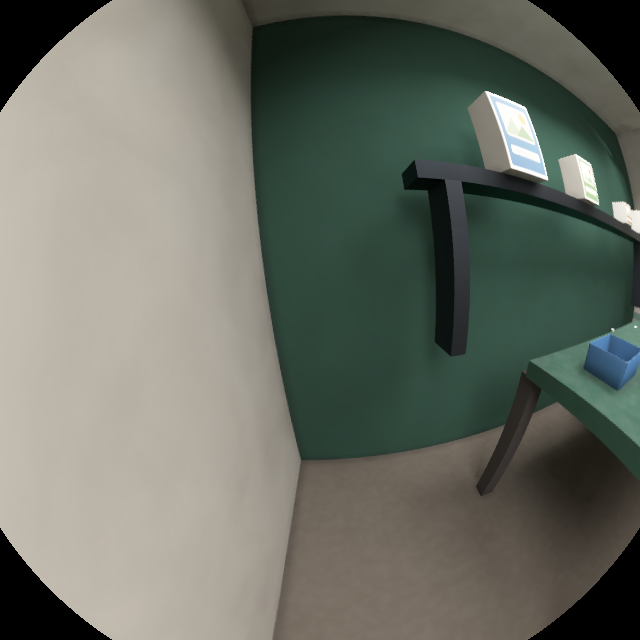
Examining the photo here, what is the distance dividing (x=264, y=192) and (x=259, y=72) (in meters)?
0.722

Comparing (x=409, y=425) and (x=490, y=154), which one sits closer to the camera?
(x=490, y=154)

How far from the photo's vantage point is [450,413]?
104.0cm

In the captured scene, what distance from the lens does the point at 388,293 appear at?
89.3cm

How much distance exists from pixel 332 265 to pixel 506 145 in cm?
80.7

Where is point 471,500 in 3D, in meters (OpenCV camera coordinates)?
(0.719, 0.856, 0.680)

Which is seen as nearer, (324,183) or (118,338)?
(118,338)

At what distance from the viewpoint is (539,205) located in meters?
0.581

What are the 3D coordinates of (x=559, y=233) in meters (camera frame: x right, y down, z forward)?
(1.371, -0.495, 0.729)

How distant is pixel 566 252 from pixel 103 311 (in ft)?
6.087

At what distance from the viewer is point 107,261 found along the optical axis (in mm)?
196

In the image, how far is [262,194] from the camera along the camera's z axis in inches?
31.87

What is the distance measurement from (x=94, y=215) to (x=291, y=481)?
46.22 inches

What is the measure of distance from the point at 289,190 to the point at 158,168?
2.002 ft

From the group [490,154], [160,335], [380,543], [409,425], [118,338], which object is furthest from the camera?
[409,425]

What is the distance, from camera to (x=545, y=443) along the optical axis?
76.8 cm

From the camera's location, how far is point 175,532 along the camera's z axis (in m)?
0.199

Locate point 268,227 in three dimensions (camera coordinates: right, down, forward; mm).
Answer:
(-204, -366, 846)

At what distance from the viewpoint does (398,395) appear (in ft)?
3.336

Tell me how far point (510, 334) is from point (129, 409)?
55.93 inches

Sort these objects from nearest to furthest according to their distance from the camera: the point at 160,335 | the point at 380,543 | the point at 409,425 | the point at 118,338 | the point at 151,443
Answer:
the point at 118,338
the point at 151,443
the point at 160,335
the point at 380,543
the point at 409,425

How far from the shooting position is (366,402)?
103.4 cm
